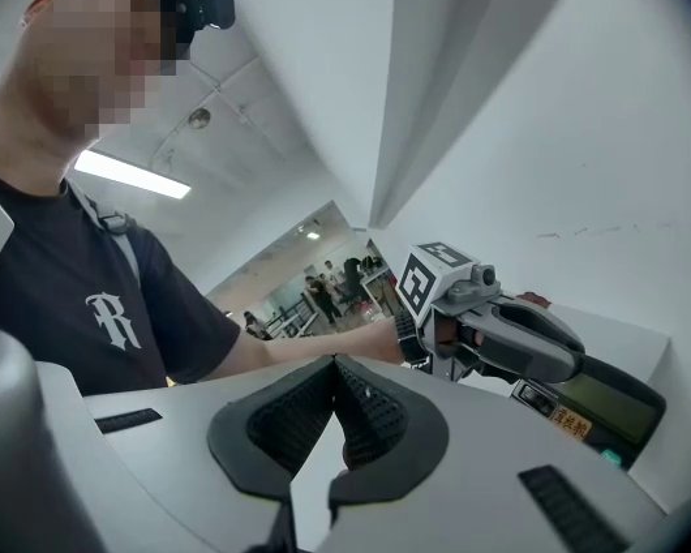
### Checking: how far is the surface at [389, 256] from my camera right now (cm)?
275.5 centimetres

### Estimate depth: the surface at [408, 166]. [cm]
78.7 centimetres

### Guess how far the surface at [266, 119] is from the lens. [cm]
169.1 centimetres

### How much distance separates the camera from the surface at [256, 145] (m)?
2.104 metres

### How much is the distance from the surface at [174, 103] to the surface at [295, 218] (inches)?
78.8 inches

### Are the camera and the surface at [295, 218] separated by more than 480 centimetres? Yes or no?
No

